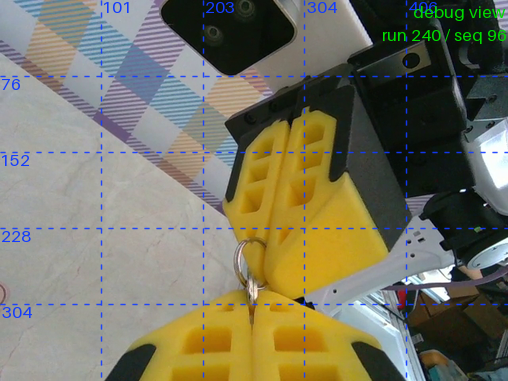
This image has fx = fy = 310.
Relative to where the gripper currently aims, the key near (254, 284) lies 1 mm to the right and 9 mm up.
